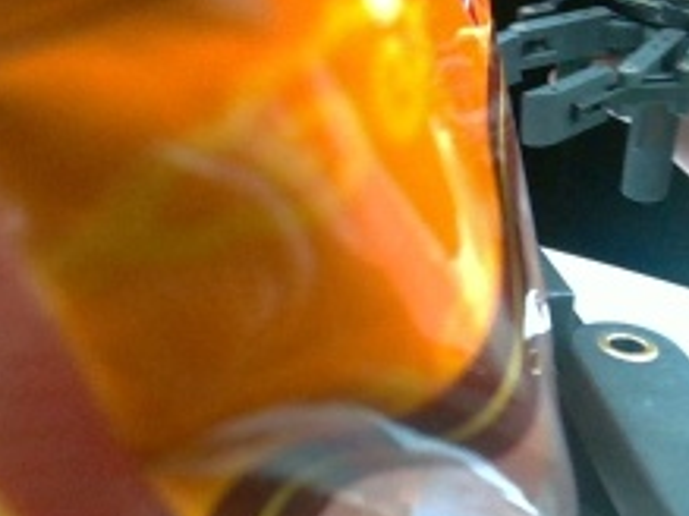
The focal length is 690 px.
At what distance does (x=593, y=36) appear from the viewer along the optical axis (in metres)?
0.333

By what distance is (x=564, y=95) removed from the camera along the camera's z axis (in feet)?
0.906

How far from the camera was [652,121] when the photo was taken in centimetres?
33.4

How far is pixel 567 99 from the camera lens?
0.277m

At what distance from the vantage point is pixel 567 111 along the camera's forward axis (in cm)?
28.0
